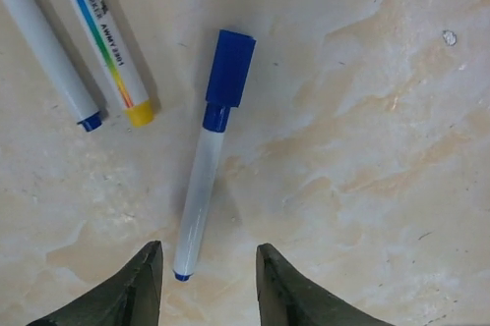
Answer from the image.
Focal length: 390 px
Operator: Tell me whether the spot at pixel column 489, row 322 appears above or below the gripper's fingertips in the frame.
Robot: In the frame, the spot at pixel column 489, row 322 is below the gripper's fingertips.
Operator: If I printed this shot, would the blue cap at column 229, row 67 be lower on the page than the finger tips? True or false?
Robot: False.
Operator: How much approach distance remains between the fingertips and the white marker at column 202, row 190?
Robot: The white marker at column 202, row 190: 0.024 m.
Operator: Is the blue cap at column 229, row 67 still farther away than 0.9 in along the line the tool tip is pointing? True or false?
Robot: true
